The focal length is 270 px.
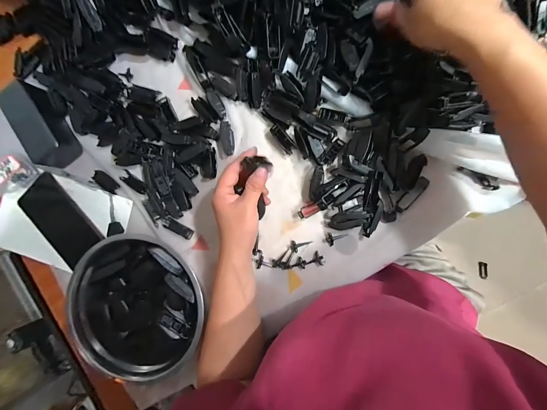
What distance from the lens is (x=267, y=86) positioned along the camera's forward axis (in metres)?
0.394

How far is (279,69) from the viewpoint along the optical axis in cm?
37.2

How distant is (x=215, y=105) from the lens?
405mm

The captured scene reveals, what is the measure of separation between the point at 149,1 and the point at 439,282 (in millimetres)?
605

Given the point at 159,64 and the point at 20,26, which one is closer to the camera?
the point at 159,64

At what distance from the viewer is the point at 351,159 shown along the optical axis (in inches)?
13.95

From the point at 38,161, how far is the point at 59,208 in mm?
79

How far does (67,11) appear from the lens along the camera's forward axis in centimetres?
39.5

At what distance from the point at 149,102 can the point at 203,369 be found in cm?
39.3

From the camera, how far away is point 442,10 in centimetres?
24.7

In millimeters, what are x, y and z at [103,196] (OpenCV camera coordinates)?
(-273, -14, 433)

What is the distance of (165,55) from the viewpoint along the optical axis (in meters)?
0.419

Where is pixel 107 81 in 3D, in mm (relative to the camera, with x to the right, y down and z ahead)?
(-257, -191, 416)

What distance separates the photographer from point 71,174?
44.0 centimetres

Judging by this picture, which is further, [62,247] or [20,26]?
[20,26]

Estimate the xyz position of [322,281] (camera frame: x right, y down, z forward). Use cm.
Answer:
(7.1, 11.0, 38.9)

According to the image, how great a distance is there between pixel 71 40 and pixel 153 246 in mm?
339

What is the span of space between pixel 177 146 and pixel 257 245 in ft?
0.621

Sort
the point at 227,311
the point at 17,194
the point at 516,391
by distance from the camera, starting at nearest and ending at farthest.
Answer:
the point at 516,391 < the point at 227,311 < the point at 17,194

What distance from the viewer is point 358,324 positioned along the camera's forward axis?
275 millimetres

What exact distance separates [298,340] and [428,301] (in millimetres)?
225

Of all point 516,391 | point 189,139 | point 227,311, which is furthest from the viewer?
point 189,139

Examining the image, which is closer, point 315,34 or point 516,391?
point 516,391
